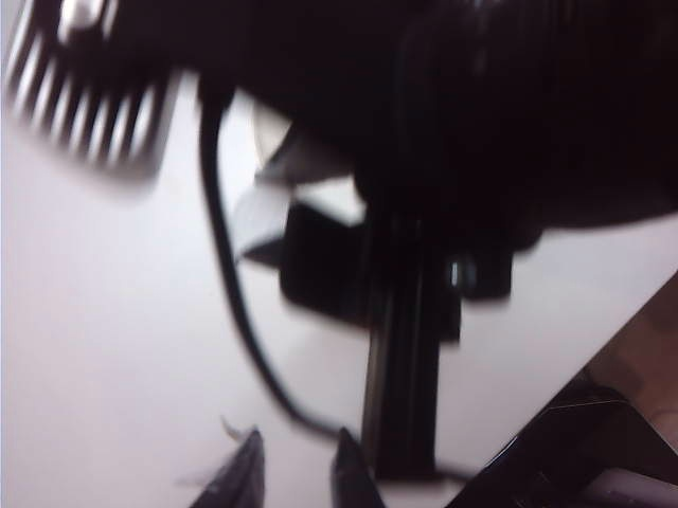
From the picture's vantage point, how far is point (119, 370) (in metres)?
0.35

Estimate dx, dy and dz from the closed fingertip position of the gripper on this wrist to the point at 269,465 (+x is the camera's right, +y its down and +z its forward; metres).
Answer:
(-0.045, 0.107, 0.239)

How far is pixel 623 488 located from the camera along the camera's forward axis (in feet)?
2.60

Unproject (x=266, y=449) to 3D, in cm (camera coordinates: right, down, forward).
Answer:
(-5.7, 13.5, 33.6)

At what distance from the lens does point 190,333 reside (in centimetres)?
35.0

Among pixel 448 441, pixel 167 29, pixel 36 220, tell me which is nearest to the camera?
pixel 167 29

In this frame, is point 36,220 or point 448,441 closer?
point 448,441

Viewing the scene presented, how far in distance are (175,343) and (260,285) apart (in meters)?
0.07

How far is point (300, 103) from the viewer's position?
0.10m

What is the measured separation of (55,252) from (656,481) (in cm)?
90.4

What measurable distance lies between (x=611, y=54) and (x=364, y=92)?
46 mm

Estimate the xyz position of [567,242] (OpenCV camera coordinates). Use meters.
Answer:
(0.163, -0.009, 0.358)

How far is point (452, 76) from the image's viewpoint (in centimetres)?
9.9

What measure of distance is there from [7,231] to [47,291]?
2.29 inches

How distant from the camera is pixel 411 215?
0.12 meters

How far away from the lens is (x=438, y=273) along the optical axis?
12.1cm

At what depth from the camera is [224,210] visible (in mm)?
367

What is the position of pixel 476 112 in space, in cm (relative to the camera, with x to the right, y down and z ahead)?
(2.6, -2.9, 9.8)

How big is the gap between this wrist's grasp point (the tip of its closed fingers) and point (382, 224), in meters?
0.06

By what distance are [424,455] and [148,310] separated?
29.4cm

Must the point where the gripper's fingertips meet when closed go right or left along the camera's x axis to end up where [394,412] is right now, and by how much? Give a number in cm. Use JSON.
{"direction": "right", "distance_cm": 2.0}

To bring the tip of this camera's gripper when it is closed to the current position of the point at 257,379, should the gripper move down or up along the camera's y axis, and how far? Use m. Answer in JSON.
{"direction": "down", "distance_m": 0.051}

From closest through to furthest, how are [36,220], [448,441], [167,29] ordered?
[167,29] → [448,441] → [36,220]

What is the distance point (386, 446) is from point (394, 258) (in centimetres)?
4.4

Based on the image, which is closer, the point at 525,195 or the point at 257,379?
the point at 525,195

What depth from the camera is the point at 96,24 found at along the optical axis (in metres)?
0.09
